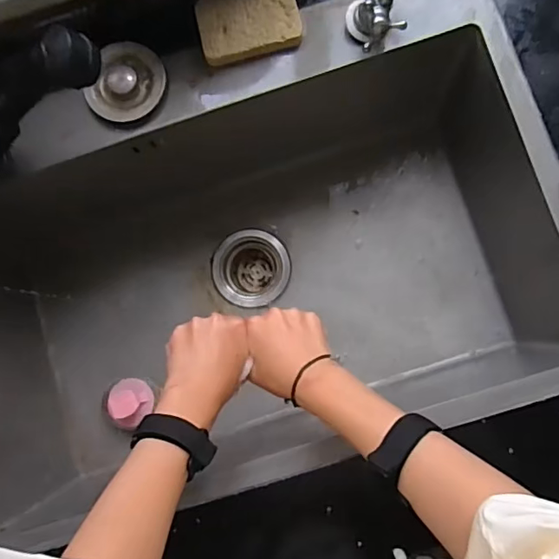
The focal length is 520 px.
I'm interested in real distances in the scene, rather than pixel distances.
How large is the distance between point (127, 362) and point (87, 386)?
64 mm

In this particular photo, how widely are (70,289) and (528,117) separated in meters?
0.609

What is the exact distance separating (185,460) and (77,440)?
404 millimetres

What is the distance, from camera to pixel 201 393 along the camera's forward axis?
0.443 meters

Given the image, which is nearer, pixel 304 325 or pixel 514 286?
pixel 304 325

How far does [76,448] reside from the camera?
2.373ft

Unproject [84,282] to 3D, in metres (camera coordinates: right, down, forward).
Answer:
(-0.276, 0.005, 0.745)

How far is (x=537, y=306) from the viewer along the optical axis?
25.36 inches

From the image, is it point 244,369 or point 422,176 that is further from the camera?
point 422,176

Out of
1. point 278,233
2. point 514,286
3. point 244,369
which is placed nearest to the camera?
point 244,369

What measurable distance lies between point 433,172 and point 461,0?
0.753 feet

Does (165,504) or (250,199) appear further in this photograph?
(250,199)

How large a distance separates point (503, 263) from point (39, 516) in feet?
2.088

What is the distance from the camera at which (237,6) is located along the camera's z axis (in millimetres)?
543

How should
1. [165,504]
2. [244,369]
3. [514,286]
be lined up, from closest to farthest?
[165,504] → [244,369] → [514,286]

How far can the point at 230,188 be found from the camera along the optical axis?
29.34 inches

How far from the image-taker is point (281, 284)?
2.395 feet

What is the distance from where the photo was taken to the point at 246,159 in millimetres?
734

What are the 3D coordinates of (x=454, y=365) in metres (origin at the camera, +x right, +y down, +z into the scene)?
(0.232, 0.114, 0.688)

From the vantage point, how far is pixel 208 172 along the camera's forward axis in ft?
2.420

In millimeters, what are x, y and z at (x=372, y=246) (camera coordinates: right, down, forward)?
(129, -46, 727)

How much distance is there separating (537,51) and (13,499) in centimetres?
74.3

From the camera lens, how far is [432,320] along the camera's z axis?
71.0cm
